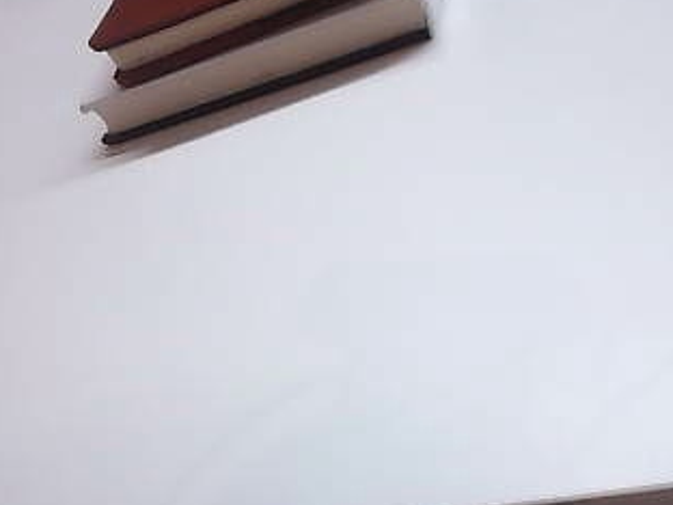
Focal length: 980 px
- Does the spot at pixel [361, 145] fall at a range of less than 500 mm from the camera?
A) Yes B) No
- A
- is the spot at pixel [656, 298] nearer to camera compared to the spot at pixel [42, 67]
A) No B) Yes
- B
- Where along the depth axis is the spot at pixel [669, 454], counting from the camera?
A) 422 mm B) 220 mm
- B
